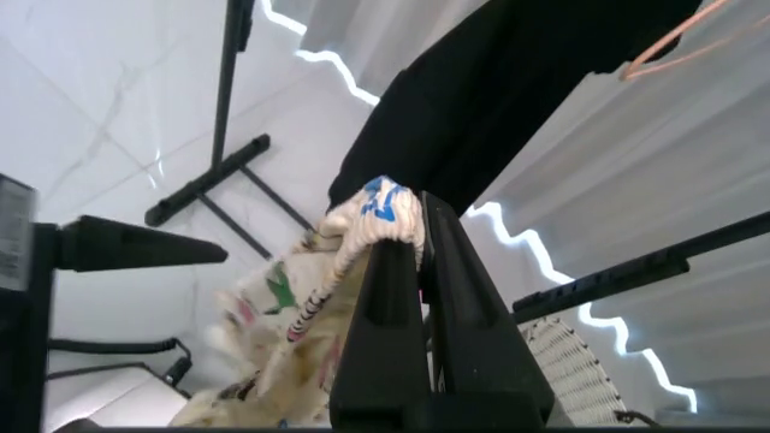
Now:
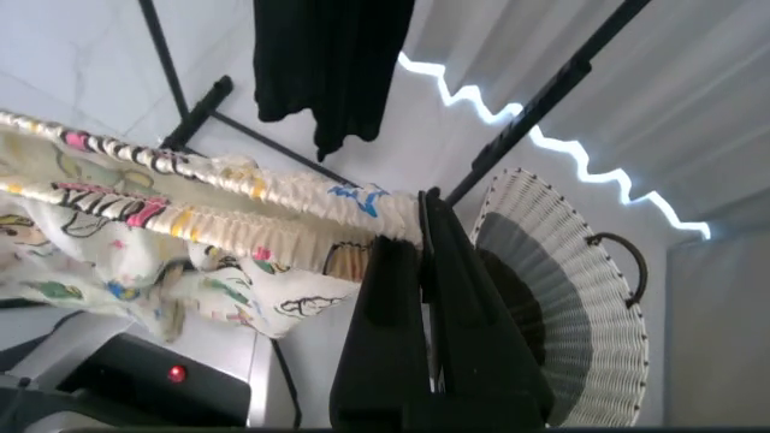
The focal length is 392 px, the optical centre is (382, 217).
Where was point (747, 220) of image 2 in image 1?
[738, 403]
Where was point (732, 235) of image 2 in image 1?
[722, 413]
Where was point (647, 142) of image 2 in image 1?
[656, 302]
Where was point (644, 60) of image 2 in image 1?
[671, 230]
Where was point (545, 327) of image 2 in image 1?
out of view
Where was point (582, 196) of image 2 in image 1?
[581, 336]
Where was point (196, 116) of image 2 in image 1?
[226, 167]
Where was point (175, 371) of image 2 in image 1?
out of view
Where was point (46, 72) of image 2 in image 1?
[84, 85]
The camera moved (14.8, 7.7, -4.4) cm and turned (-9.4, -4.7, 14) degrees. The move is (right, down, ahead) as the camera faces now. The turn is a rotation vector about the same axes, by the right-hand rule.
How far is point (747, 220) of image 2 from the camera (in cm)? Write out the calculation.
In image 1: (738, 403)
Lens distortion: small
Without the rotation = (738, 403) rotated by (9.4, 4.7, -14) degrees = (812, 246)
Disparity in x = 812 - 747 = 65 px
Pixels from centre = 812 - 382 = 430 px
Depth = (focal length * move right - pixels from centre * move ahead) / disparity = (392 * 14.8 - 430 * (-4.4)) / 65 = (5801.6 - (-1892)) / 65 = 7693.6 / 65 = 118.4 cm
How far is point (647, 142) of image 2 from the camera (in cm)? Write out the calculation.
In image 1: (656, 302)
Lens distortion: small
Without the rotation = (656, 302) rotated by (9.4, 4.7, -14) degrees = (710, 164)
Disparity in x = 710 - 647 = 63 px
Pixels from centre = 710 - 382 = 328 px
Depth = (focal length * move right - pixels from centre * move ahead) / disparity = (392 * 14.8 - 328 * (-4.4)) / 63 = (5801.6 - (-1443.2)) / 63 = 7244.8 / 63 = 115.0 cm
